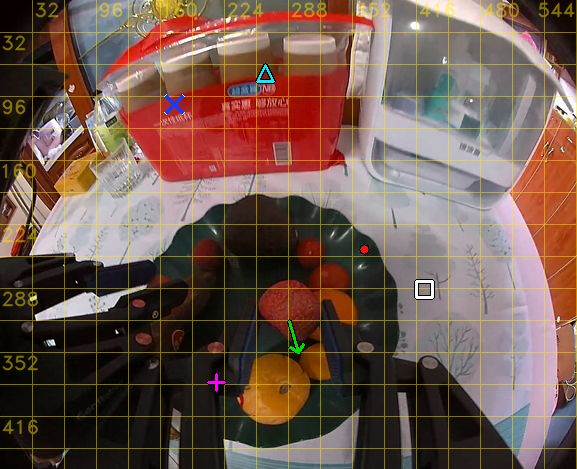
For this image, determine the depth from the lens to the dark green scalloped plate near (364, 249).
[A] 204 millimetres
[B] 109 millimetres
A
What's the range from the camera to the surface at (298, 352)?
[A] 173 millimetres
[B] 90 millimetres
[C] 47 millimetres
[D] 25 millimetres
A
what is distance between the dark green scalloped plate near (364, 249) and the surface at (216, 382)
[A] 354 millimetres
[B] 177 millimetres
B
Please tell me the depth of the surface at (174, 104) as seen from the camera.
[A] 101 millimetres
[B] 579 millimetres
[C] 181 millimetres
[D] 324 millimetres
C
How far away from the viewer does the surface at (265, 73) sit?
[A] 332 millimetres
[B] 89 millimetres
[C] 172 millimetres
C
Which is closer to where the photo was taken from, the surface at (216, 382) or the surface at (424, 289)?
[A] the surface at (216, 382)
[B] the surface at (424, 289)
A
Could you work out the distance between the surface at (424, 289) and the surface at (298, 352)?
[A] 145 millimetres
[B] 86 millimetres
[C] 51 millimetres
A
